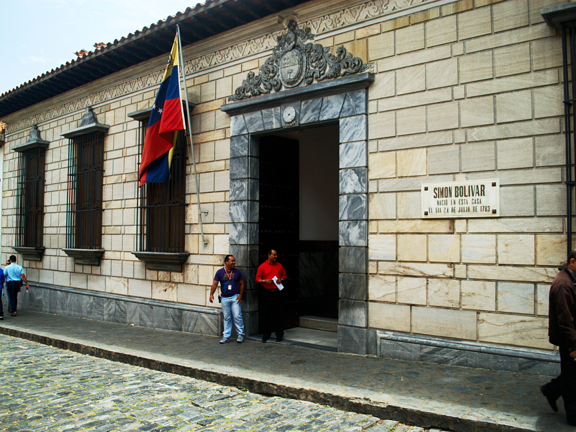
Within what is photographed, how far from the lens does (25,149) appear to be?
1476 centimetres

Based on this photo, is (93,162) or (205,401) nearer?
(205,401)

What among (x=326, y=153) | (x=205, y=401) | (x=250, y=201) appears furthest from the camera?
(x=326, y=153)

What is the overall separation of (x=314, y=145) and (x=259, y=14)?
10.3ft

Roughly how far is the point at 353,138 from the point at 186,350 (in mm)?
4334

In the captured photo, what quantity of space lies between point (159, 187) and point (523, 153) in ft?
24.0

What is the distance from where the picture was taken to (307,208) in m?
10.6

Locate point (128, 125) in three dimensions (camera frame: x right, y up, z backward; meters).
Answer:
(-3.73, 2.11, -11.40)

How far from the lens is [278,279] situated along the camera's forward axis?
8452mm

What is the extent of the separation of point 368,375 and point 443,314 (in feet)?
4.54

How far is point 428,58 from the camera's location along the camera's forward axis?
687 cm

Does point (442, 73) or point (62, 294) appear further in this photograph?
point (62, 294)

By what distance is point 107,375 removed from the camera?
6.95 meters

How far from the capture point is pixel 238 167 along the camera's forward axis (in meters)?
9.09

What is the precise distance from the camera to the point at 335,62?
7.80 meters

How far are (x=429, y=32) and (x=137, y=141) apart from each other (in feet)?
22.7

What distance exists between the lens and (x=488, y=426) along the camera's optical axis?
444 centimetres

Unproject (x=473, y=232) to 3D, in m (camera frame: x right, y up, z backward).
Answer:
(2.43, -0.21, -6.43)

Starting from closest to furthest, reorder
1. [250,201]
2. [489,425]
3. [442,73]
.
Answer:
[489,425] < [442,73] < [250,201]

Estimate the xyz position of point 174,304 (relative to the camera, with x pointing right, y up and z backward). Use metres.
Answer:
(-2.34, -1.83, -10.03)

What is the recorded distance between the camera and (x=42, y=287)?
13.8 metres

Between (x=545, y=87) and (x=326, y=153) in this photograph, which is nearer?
(x=545, y=87)

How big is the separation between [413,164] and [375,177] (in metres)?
0.62
